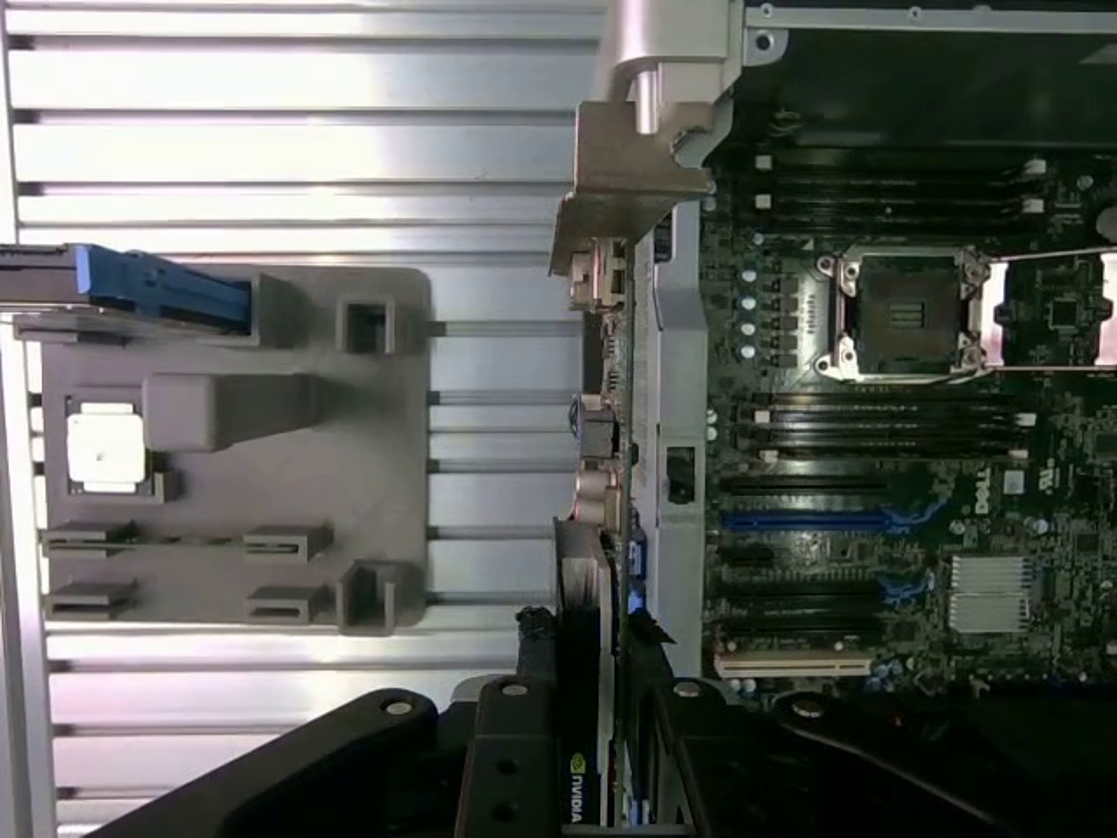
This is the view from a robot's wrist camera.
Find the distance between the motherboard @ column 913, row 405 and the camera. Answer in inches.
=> Around 15.2 in.
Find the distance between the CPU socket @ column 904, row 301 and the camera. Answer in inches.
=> Around 15.0 in.
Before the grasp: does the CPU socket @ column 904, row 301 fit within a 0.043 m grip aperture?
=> No.
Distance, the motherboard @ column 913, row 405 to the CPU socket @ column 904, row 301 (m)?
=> Around 0.059 m, point to point.
